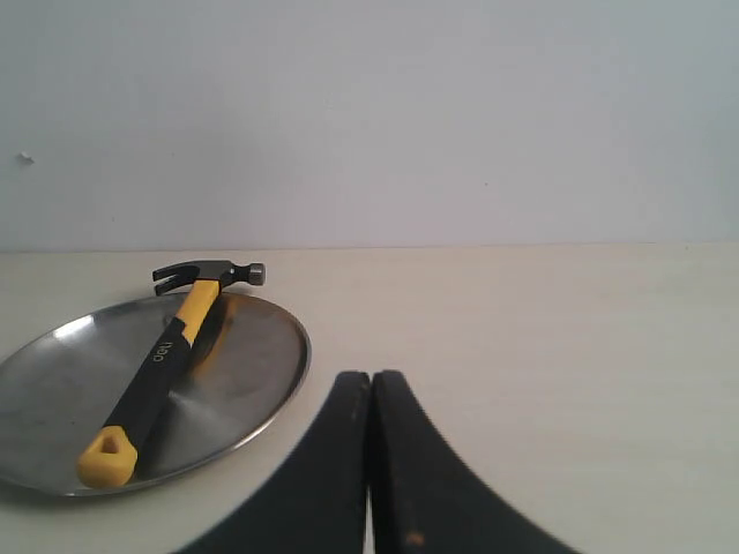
What's the distance from my viewpoint to the spot at (172, 39)? The spot at (172, 39) sits about 626 mm away.
What's the distance from my viewpoint to the spot at (550, 428)? The spot at (550, 428) sits about 413 mm away.
What's the distance from my viewpoint to the spot at (101, 201)? The spot at (101, 201) sits about 720 mm away.
What's the distance from my viewpoint to the spot at (119, 367)? The spot at (119, 367) sits about 504 mm away.
